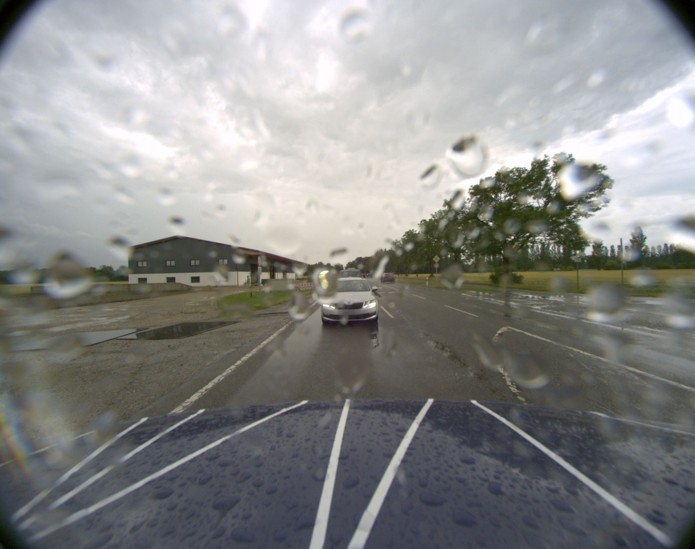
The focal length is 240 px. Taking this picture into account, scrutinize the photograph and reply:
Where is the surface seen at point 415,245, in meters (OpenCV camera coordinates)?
(14.35, -6.84, 52.69)

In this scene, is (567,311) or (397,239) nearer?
(567,311)

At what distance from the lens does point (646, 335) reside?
622cm

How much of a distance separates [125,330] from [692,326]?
2005 cm

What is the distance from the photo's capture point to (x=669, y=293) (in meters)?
17.0

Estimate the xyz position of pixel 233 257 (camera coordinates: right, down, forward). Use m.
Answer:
(-23.46, -4.02, 49.76)

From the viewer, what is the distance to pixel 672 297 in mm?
14210

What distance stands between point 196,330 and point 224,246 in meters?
46.0

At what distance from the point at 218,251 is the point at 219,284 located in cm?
661

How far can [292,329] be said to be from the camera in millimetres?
7688

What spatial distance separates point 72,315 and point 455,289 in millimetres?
28564

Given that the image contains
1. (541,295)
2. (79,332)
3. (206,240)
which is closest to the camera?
(79,332)

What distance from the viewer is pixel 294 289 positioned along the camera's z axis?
3677 cm

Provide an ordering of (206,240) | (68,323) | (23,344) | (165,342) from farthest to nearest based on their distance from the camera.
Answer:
(206,240) > (68,323) > (23,344) > (165,342)

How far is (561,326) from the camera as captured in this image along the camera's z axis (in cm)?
714

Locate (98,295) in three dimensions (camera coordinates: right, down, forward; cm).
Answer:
(-3331, 235, 3248)

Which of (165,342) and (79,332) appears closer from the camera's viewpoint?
(165,342)

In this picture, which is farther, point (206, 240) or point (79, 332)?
point (206, 240)

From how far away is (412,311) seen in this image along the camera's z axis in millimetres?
10080

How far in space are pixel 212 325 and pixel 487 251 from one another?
29.2 m

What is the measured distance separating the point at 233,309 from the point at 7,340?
28.0ft

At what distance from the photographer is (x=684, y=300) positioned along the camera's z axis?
1366 centimetres

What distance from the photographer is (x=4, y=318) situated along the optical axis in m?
15.6
